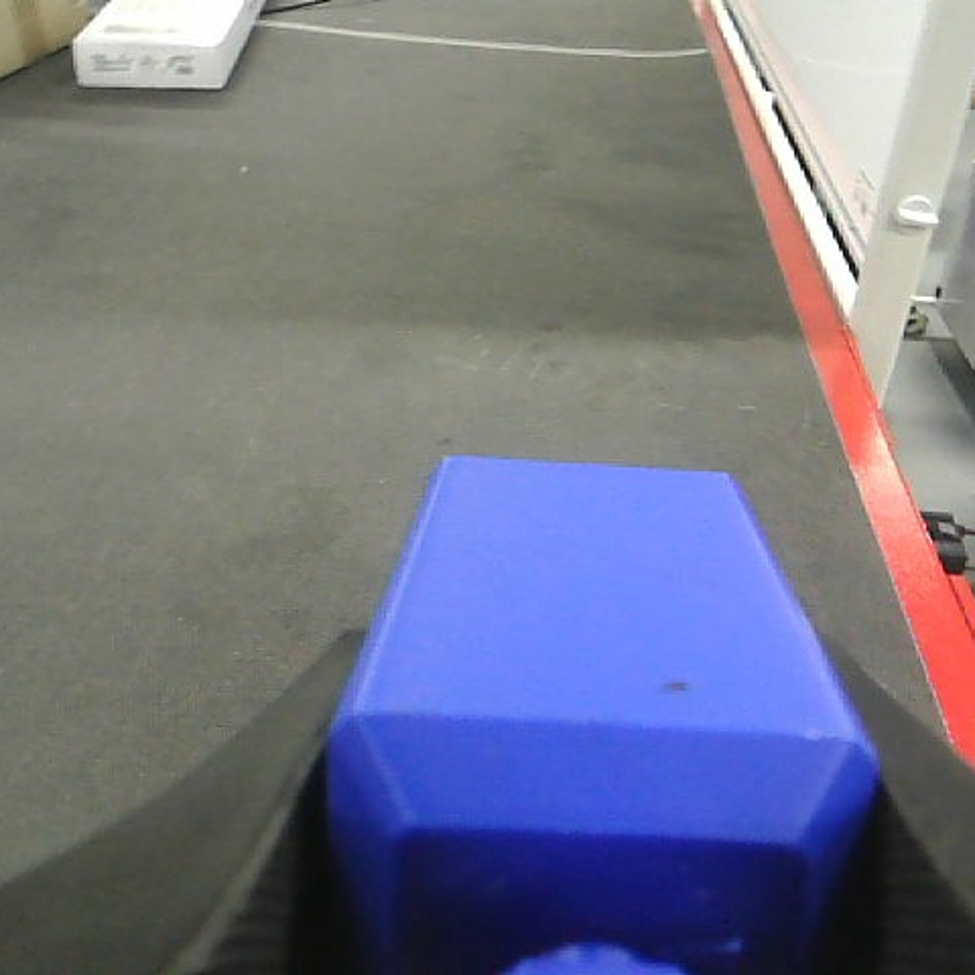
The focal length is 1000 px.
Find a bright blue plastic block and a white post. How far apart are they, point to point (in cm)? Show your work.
Bright blue plastic block: pixel (594, 630), depth ≈ 9.9 cm
White post: pixel (919, 183), depth ≈ 63.2 cm
Gap across the image ≈ 27.7 cm
Depth gap = 63.2 - 9.9 = 53.3 cm
Total distance = √(gap across the image² + depth gap²) = √(27.7² + 53.3²) = 60.1 cm
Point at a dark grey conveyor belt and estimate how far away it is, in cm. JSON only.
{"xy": [348, 305], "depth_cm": 68.9}
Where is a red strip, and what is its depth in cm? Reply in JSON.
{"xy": [854, 427], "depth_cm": 59.9}
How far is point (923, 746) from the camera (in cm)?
9.7
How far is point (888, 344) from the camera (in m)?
0.707
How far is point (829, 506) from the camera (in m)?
0.537
